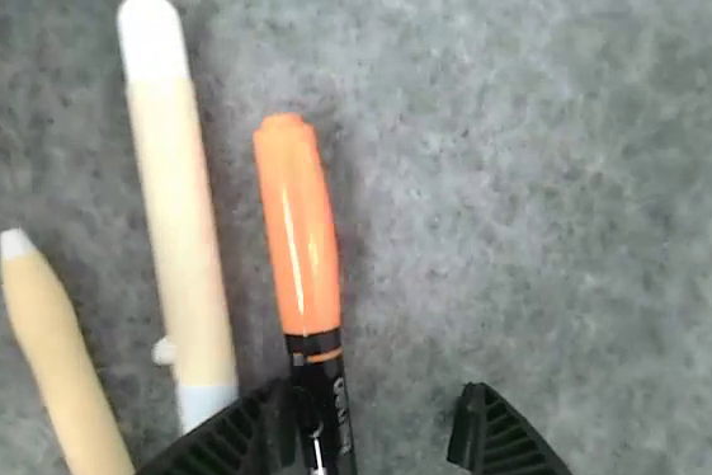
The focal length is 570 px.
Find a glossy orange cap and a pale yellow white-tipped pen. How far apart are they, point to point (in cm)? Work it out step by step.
Glossy orange cap: pixel (300, 254), depth: about 10.8 cm
Pale yellow white-tipped pen: pixel (46, 344), depth: about 11.2 cm
Difference across the image: about 5.3 cm
Depth difference = 11.2 - 10.8 = 0.4 cm
Distance = sqrt(difference across the image^2 + depth difference^2) = sqrt(5.3^2 + 0.4^2) = 5.3 cm
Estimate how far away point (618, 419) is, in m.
0.131
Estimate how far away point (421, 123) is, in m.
0.120
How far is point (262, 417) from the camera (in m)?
0.108
